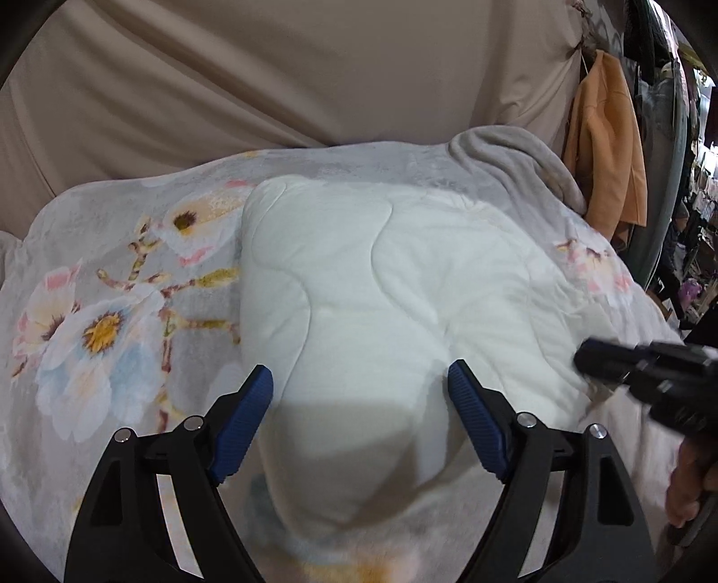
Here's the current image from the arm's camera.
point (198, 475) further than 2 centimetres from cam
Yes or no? Yes
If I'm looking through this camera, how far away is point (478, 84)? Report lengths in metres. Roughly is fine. 0.43 metres
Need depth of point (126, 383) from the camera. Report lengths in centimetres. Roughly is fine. 17 centimetres
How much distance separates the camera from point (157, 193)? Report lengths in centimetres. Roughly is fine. 36 centimetres
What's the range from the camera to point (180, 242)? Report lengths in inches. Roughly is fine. 12 inches
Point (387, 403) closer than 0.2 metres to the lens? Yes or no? Yes
